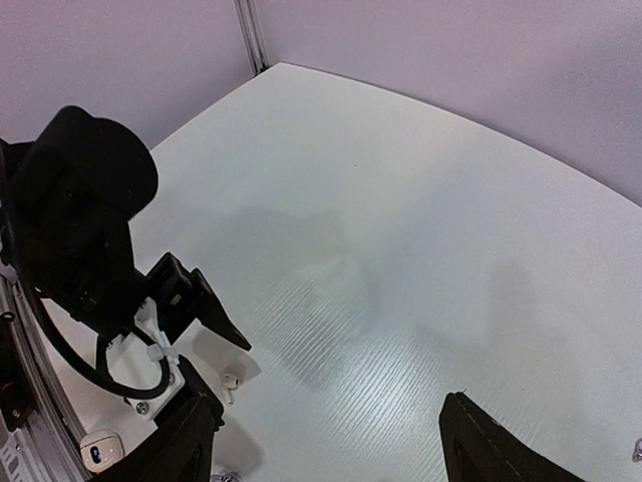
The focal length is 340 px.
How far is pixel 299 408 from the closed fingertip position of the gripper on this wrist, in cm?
23.1

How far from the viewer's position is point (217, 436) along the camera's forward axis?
28.5 centimetres

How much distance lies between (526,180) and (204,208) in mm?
462

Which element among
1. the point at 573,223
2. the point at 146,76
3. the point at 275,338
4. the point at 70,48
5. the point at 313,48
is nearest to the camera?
the point at 275,338

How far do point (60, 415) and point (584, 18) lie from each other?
32.32 inches

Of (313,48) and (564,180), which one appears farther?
(313,48)

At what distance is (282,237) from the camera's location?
416 millimetres

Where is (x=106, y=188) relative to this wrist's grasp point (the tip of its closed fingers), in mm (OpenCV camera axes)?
(-105, -78, 48)

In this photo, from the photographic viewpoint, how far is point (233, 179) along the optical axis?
489 mm

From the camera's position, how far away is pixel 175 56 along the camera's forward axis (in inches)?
22.77

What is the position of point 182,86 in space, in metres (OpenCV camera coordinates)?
(-0.294, -0.321, 0.628)

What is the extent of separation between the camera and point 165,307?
20.9cm

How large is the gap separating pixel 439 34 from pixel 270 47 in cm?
41.4

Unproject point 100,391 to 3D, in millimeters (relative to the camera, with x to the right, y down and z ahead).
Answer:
(-260, 177, 317)

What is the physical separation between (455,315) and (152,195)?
0.984 feet

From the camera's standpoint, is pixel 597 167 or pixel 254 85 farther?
pixel 254 85

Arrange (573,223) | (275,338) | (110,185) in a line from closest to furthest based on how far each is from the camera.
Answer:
(110,185) → (275,338) → (573,223)

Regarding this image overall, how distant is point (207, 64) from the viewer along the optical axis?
25.55 inches

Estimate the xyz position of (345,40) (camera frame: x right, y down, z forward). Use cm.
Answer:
(4.3, -37.1, 56.5)

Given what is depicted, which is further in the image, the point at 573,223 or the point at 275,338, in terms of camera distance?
the point at 573,223

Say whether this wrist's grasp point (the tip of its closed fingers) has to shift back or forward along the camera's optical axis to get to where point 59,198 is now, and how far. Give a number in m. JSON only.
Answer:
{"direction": "forward", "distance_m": 0.042}

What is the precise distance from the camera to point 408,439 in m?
0.267

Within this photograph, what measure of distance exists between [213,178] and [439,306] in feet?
1.207

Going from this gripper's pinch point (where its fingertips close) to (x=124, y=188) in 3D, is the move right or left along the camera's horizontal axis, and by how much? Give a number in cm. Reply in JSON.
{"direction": "left", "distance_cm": 10.0}

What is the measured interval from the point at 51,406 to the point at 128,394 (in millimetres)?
320

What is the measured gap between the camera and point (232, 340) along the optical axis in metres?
0.264

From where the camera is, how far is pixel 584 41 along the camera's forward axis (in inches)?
11.85
